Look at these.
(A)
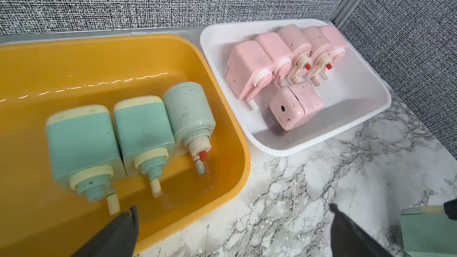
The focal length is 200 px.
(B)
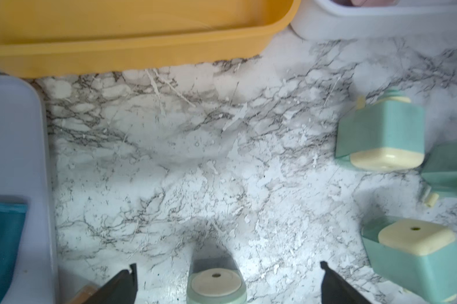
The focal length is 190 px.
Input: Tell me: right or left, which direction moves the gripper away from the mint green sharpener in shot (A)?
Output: right
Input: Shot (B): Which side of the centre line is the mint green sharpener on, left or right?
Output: right
